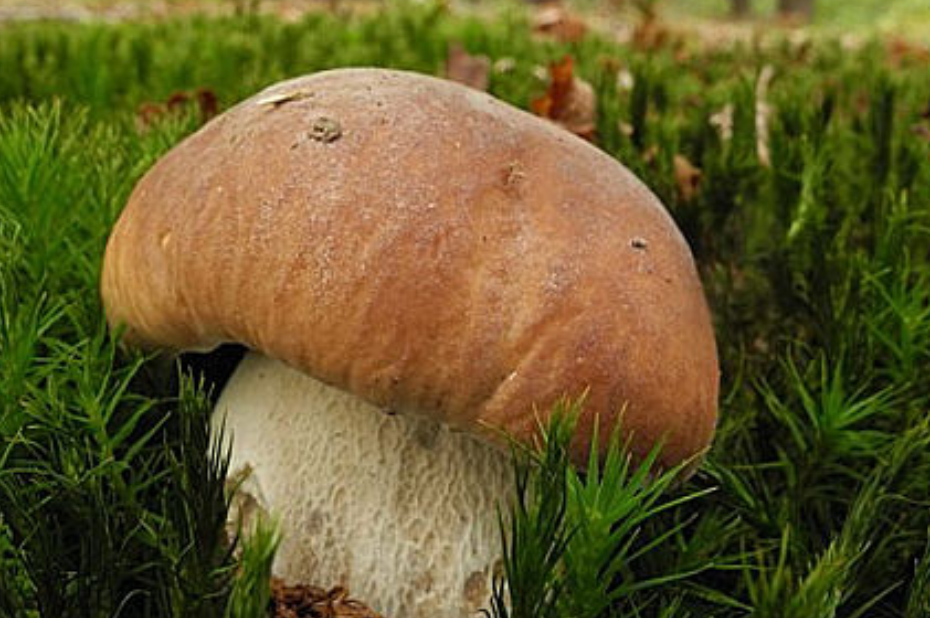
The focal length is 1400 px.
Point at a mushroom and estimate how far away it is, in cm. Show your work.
Location: (411, 321)
Opposite edges: (146, 175), (677, 462)
Size in the image = √((677 - 146)² + (462 - 175)²) = 604 px
Real size ≈ 11.0 cm
Distance = focal length · real size / size in the image = 1400 · 11.0 / 604 = 25.5 cm
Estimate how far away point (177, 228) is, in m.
0.26
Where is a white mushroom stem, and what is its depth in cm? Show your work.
Location: (370, 502)
Opposite edges: (228, 385), (489, 599)
Size in the image = √((489 - 228)² + (599 - 385)²) = 338 px
Real size ≈ 6.6 cm
Distance = focal length · real size / size in the image = 1400 · 6.6 / 338 = 27.3 cm
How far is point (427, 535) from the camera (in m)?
0.27
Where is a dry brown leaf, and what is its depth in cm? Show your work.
Location: (568, 100)
Opposite edges: (553, 62), (588, 140)
Size in the image = √((588 - 553)² + (140 - 62)²) = 85 px
Real size ≈ 2.8 cm
Distance = focal length · real size / size in the image = 1400 · 2.8 / 85 = 46.1 cm
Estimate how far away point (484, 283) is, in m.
0.24
